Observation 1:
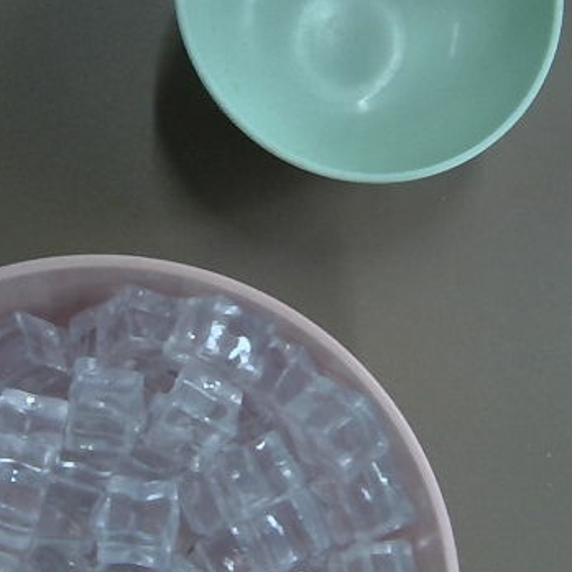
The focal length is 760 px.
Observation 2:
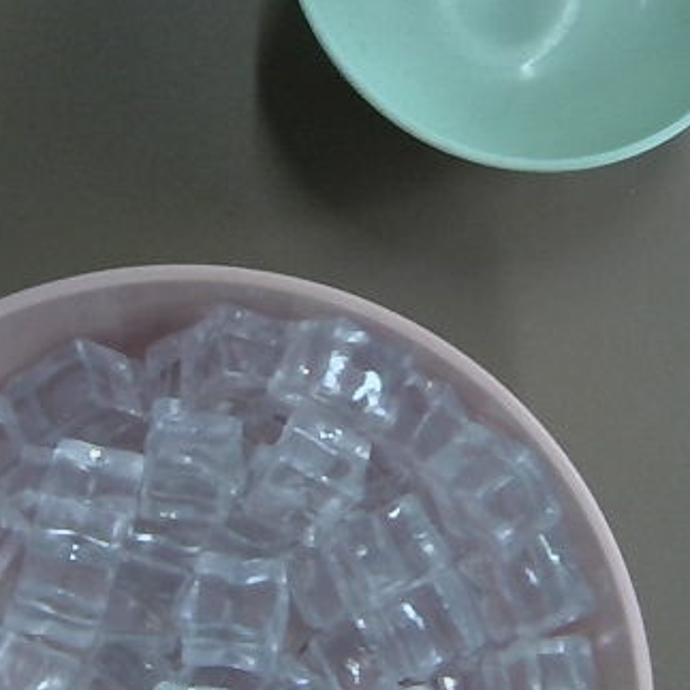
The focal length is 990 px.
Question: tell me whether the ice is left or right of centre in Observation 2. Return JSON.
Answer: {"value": "left"}

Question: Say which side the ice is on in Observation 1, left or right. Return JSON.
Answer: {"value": "left"}

